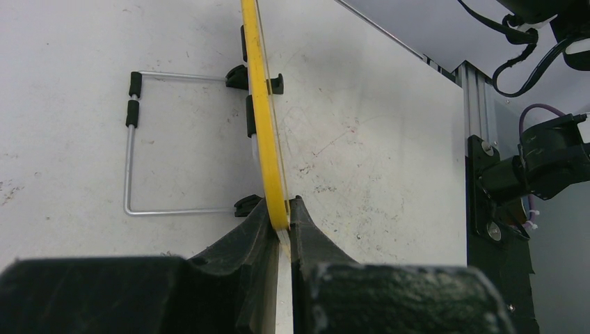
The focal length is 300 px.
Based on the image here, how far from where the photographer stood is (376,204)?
15.17 inches

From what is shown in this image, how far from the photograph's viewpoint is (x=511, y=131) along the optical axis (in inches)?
24.39

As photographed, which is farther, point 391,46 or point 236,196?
point 391,46

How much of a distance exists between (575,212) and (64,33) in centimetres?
86.8

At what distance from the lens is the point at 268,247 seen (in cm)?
10.4

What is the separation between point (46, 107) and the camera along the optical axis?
10.49 inches

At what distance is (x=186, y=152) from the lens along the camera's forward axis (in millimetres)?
306

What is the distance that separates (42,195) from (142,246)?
8.8 cm

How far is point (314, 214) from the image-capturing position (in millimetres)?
341

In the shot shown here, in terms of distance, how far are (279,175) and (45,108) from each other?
28.1 cm

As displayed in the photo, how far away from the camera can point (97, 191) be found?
258 mm

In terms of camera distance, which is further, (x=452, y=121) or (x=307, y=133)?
(x=452, y=121)

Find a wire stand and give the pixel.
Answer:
[129, 160]

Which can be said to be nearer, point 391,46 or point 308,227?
point 308,227

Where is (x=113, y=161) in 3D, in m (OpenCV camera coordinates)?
(-0.165, -0.008, 0.273)

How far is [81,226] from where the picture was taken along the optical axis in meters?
0.243

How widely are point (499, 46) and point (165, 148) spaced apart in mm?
654

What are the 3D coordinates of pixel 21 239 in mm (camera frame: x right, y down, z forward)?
(-205, 51, 224)
